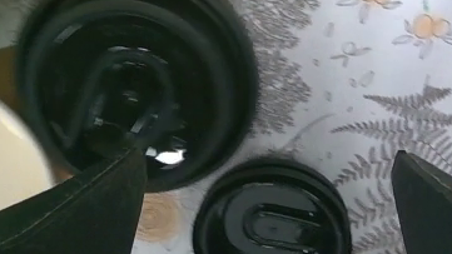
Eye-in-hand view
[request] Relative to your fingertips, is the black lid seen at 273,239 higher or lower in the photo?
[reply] lower
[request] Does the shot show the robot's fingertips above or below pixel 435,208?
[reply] above
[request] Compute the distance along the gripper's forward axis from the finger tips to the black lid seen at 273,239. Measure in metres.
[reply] 0.042
